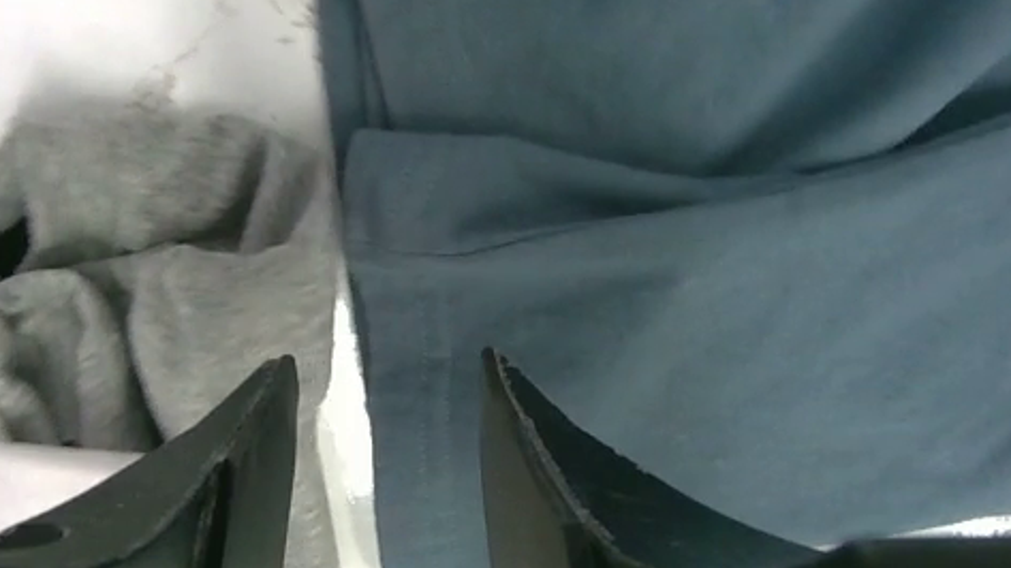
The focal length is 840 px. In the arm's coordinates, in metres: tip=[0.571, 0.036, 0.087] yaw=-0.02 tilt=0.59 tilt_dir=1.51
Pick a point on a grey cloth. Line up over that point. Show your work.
Grey cloth: pixel (695, 30)
Where the gripper would land: (380, 276)
Error right in the image ≈ 0.075 m
Error up in the image ≈ 0.058 m
Image right, in the arm's axes = (cos(yaw), sin(yaw)) = (cos(-0.02), sin(-0.02)) = (1.000, -0.020)
Image up, in the arm's axes = (-sin(yaw), cos(yaw)) = (0.020, 1.000)
Move = error right × image right + error up × image up = 0.075 × (1.000, -0.020) + 0.058 × (0.020, 1.000) = (0.076, 0.057) m
Goal = tip + move = (0.571, 0.036) + (0.076, 0.057) = (0.647, 0.093) m
Length of the move = √(0.076² + 0.057²) = 0.095 m
Lined up before the move (within 0.02 m)? 0.095 ≥ 0.02, so no
